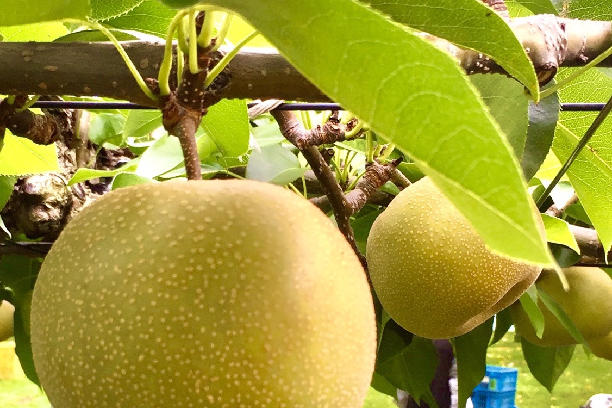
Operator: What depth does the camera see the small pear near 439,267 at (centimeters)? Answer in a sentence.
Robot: It's about 77.5cm away.
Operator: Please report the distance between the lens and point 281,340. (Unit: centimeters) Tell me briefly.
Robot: Around 65.8cm.
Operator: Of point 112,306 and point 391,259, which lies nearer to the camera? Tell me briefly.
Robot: Point 112,306, by the look of it.
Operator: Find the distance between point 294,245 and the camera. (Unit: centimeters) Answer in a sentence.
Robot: The camera is 66.3cm from point 294,245.
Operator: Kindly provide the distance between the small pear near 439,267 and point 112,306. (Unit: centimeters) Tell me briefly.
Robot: approx 20.5cm
